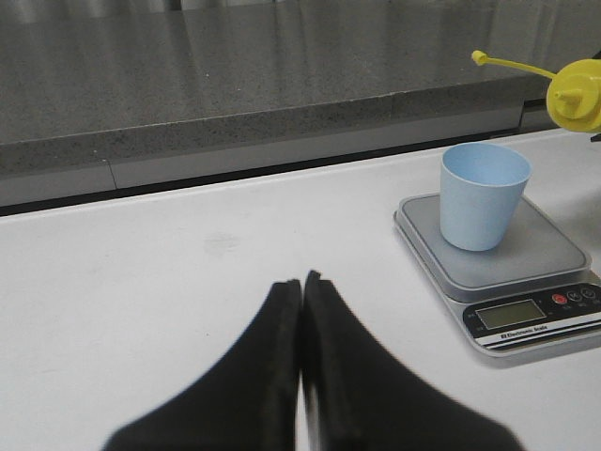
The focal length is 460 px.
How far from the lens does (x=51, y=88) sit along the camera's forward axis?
0.673m

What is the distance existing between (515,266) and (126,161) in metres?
0.462

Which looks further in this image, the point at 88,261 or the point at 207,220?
the point at 207,220

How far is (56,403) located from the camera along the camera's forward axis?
369 mm

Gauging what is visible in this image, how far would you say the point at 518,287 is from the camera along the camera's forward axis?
414 mm

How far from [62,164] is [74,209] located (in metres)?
0.060

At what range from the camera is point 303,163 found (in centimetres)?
65.8

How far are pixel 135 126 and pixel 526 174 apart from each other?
432mm

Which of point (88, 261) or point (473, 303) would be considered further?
point (88, 261)

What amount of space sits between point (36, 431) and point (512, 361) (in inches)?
14.91

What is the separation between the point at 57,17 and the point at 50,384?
3.059 feet

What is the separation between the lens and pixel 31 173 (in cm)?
56.4

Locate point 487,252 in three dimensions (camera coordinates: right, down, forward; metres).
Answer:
(0.178, 0.045, 0.443)

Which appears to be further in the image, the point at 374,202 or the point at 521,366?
the point at 374,202

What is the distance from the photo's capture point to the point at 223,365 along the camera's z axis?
7.8 centimetres

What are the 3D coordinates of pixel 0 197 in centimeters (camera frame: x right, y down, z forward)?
(-37.3, -0.9, 57.6)

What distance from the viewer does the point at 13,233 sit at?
55.3 centimetres

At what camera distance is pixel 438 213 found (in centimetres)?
49.4

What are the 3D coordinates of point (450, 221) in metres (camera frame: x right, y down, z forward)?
(0.142, 0.016, 0.441)

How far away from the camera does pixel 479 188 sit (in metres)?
0.397

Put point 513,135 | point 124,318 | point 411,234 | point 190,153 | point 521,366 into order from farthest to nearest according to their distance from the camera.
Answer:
1. point 513,135
2. point 190,153
3. point 411,234
4. point 124,318
5. point 521,366

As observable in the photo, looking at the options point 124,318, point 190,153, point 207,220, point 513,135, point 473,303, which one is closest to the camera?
point 473,303

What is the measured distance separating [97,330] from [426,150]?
0.492 m
